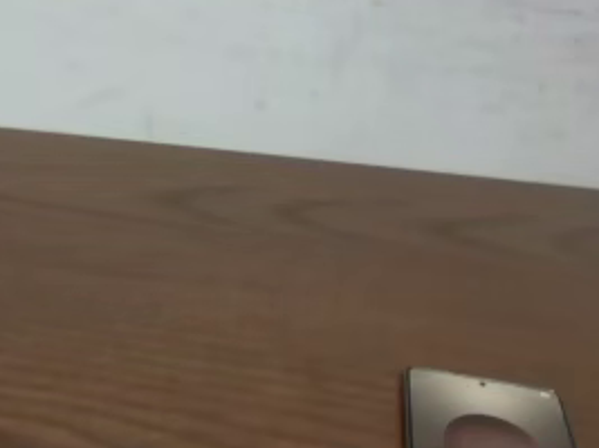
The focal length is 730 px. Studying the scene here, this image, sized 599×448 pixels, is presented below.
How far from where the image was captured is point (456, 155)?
62.5 centimetres

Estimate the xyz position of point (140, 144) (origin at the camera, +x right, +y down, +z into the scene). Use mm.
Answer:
(-135, -67, 606)

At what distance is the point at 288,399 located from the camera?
36.0 centimetres

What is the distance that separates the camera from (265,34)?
0.565 m

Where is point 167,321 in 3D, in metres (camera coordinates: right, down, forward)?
(-0.074, 0.054, 0.398)

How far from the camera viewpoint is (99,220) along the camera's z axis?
1.589 feet

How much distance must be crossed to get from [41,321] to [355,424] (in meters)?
0.173

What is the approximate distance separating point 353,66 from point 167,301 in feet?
0.858

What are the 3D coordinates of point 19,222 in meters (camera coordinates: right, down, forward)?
(-0.187, -0.001, 0.464)

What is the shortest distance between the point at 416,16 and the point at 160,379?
349mm

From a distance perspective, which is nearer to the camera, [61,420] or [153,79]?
[61,420]

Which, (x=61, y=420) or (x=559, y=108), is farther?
(x=559, y=108)

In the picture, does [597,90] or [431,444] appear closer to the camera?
[431,444]

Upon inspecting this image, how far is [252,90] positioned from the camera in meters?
0.585

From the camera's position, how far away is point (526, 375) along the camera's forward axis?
413 millimetres

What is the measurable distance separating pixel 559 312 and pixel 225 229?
21.7 centimetres

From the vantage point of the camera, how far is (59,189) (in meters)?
0.515

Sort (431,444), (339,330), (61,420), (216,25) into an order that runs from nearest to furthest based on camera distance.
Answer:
(61,420)
(431,444)
(339,330)
(216,25)

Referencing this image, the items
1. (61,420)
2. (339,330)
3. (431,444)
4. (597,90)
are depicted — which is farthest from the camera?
(597,90)

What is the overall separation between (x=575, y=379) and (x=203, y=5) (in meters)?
0.358

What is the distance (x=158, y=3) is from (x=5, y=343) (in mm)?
301

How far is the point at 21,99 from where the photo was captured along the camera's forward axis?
57.4cm

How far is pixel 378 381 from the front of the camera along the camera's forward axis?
385mm
